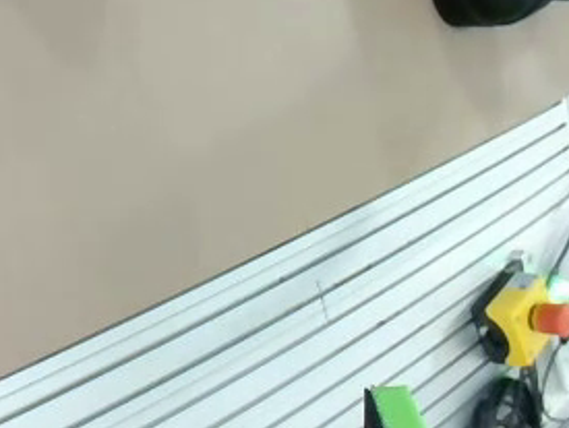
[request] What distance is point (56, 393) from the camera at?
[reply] About 52.3 centimeters
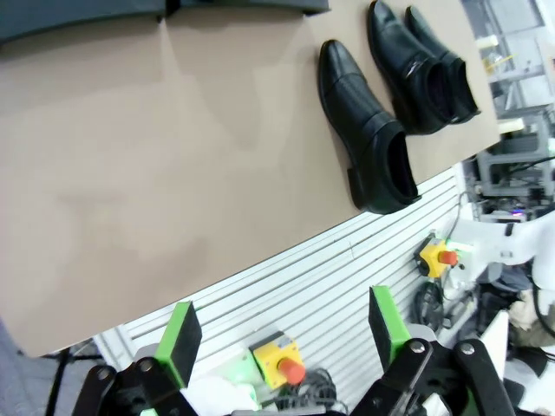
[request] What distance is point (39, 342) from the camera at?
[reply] About 26.9 centimeters
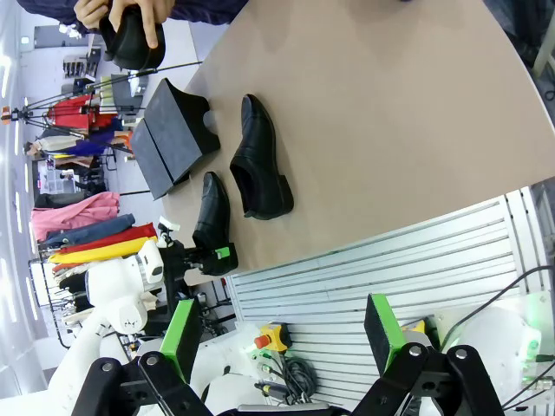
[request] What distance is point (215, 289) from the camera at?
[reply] About 282.7 centimeters
